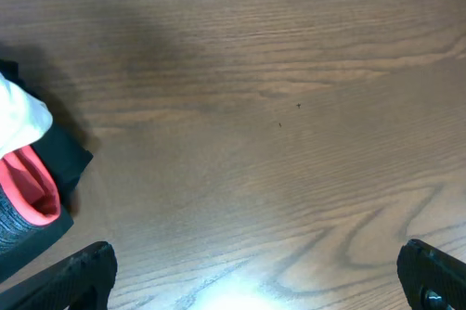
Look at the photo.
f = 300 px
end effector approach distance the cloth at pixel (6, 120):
5.1 in
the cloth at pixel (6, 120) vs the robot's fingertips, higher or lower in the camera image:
higher
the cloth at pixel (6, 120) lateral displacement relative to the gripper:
7.1 in to the left
